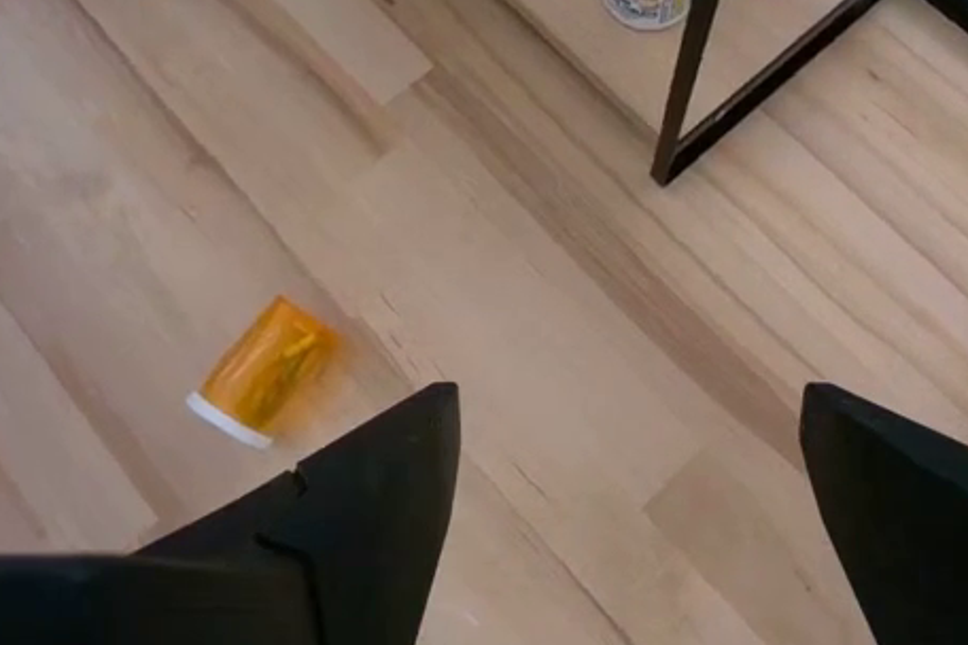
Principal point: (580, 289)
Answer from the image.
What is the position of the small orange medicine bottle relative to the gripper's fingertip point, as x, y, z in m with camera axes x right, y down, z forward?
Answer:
-0.157, 0.012, 0.234
